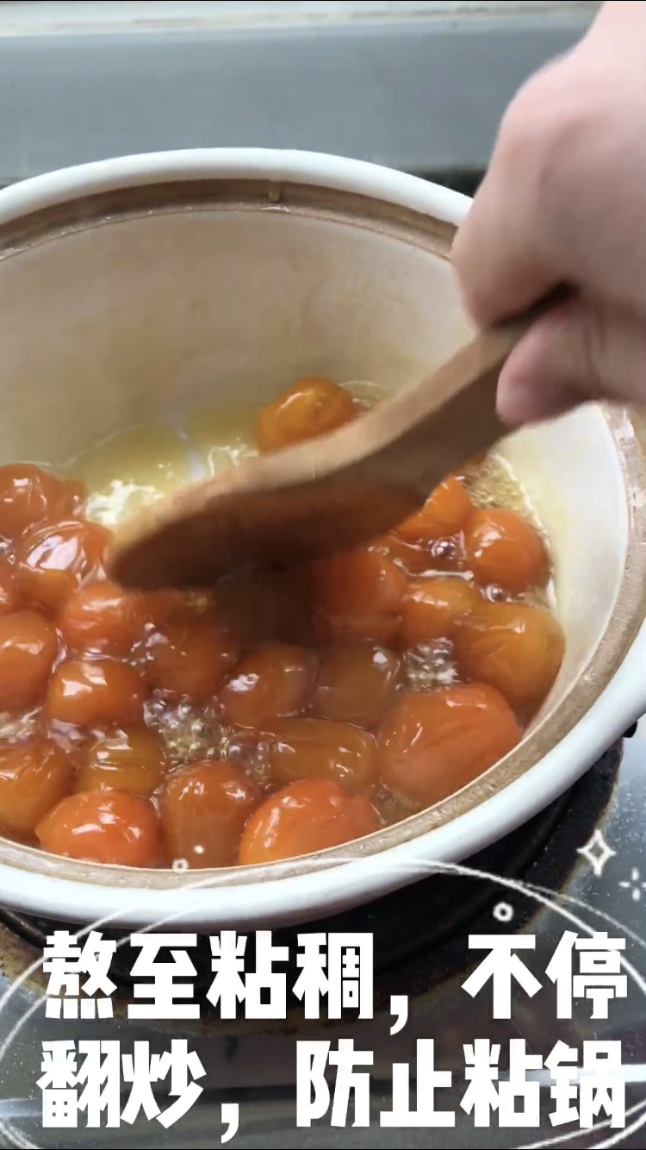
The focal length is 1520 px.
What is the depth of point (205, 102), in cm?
56.9
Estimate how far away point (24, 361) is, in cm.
51.1
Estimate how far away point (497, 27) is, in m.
0.568
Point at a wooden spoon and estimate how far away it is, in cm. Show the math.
Position in the image: (326, 479)
Edges: (122, 584), (553, 303)
Size in pixels = √((553 − 122)² + (584 − 303)²) = 515 px
Physical size ≈ 14.5 cm
Depth = focal length × physical size ÷ size in pixels = 1520 × 14.5 ÷ 515 = 42.8 cm
